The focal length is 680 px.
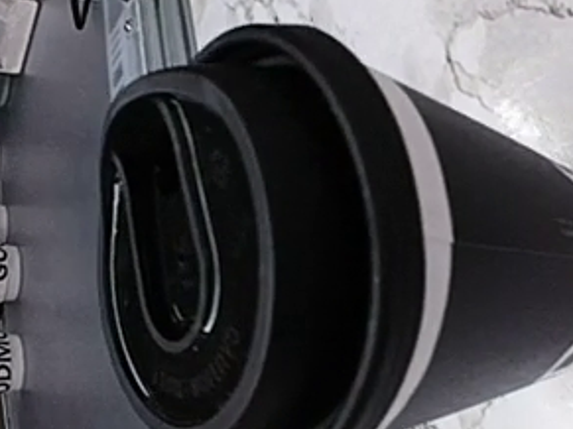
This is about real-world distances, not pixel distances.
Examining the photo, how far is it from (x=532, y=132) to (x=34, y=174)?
0.579 metres

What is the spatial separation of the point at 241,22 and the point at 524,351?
0.888 feet

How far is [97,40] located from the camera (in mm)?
553

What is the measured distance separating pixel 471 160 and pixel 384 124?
0.96 inches

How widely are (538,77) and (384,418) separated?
0.454 feet

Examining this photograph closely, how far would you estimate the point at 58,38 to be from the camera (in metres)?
0.663

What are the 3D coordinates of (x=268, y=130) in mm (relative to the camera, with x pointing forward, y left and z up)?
(104, 3, 13)

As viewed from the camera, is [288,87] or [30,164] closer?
[288,87]

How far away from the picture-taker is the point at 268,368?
100 millimetres

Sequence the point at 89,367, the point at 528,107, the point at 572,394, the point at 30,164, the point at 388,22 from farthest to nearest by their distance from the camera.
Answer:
the point at 30,164
the point at 89,367
the point at 388,22
the point at 528,107
the point at 572,394

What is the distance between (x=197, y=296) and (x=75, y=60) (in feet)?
1.758

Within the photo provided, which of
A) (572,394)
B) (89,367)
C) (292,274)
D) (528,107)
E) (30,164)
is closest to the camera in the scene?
(292,274)

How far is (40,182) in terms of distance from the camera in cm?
65.5

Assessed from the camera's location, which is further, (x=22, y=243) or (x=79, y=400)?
(x=22, y=243)

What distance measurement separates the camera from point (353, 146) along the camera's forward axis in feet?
0.333

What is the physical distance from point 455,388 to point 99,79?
47.4 cm

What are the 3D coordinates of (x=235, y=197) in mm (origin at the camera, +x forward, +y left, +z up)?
(108, 8, 3)

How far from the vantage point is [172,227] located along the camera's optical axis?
0.131 meters

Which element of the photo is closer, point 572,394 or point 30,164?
point 572,394

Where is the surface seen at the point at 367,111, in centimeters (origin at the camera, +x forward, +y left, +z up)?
(10.2, -1.2, 1.6)

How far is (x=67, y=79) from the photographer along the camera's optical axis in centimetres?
61.4

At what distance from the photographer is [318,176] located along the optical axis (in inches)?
4.05

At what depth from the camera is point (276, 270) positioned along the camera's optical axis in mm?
97
